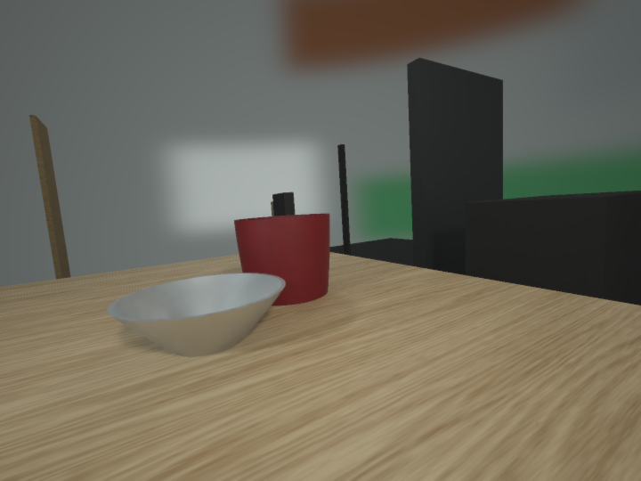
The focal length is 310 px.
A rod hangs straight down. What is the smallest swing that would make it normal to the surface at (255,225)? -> 88°
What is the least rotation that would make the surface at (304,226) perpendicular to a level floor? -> 2°
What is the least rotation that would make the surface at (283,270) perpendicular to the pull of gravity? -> 85°
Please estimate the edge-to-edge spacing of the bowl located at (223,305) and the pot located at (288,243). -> 2.3 cm
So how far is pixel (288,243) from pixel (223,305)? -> 10.6 cm
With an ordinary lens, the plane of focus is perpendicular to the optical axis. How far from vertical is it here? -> 6°
